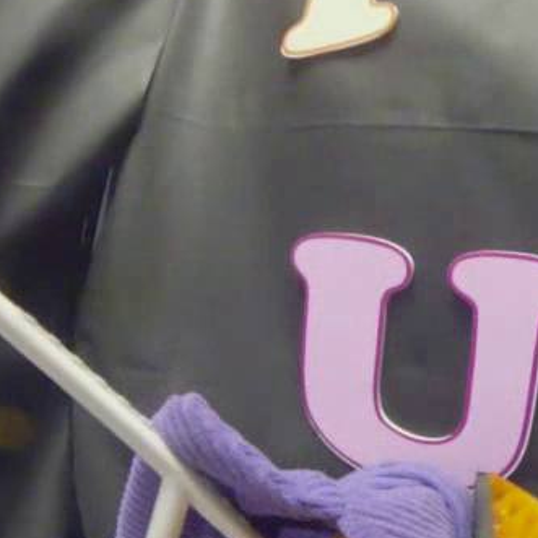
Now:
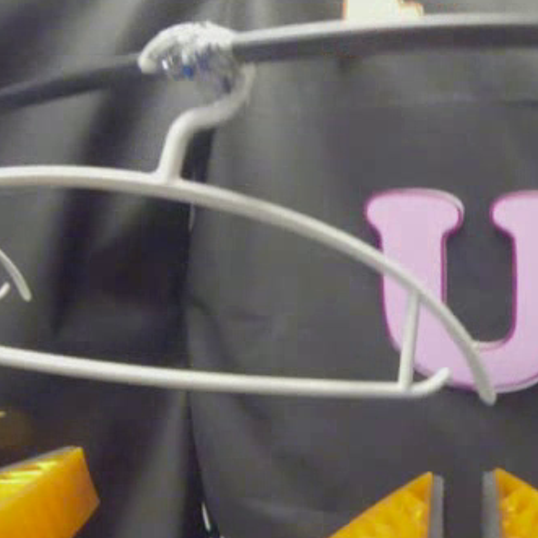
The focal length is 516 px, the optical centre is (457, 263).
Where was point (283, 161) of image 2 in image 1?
[207, 183]
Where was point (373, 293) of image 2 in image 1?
[291, 358]
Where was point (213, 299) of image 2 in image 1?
[104, 338]
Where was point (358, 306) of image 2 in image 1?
[272, 371]
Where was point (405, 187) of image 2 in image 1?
[346, 230]
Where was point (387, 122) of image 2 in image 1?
[333, 143]
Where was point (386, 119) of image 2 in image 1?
[332, 138]
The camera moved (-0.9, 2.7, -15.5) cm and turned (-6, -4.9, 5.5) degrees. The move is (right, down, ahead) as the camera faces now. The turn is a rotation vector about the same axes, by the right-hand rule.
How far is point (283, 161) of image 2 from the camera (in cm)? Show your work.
Match in image 1: (207, 183)
Lens distortion: too large to triangulate
Depth by eye ≈ 74.8 cm
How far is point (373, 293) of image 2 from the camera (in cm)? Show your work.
Match in image 1: (291, 358)
Lens distortion: too large to triangulate
Depth by eye ≈ 71.3 cm
